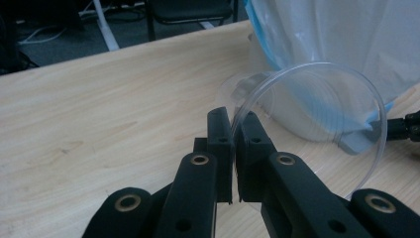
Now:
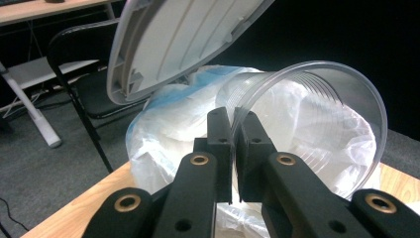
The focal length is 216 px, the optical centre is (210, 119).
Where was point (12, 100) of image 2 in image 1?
[86, 5]
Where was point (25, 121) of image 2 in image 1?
[93, 28]
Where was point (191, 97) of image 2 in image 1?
out of view
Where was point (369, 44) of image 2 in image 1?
out of view
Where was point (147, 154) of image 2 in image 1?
out of view
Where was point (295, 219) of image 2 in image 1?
on the gripper
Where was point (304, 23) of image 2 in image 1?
out of view
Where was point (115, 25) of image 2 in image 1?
out of view
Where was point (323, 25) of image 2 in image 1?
out of view
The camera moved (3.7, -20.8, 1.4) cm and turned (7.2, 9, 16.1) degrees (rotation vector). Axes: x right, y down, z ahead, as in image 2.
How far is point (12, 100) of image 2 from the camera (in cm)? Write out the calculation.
Match in image 1: (86, 5)
Lens distortion: small
Corrected for the turn = (86, 5) rotated by (-7.2, -9, -16.1) degrees = (18, 72)
Shift in y = 72 - 100 = -28 px
Pixels from centre = 72 - 119 = -47 px
Depth = (focal length × move down - pixels from centre × move ahead) / shift = (216 × (-20.8) - (-47) × 1.4) / (-28) = (-4492.8 - (-65.8)) / (-28) = -4427 / (-28) = 158.1 cm
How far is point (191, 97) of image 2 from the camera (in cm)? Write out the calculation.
Match in image 1: out of view, so can't triangulate
Depth by eye ≈ 24.8 cm
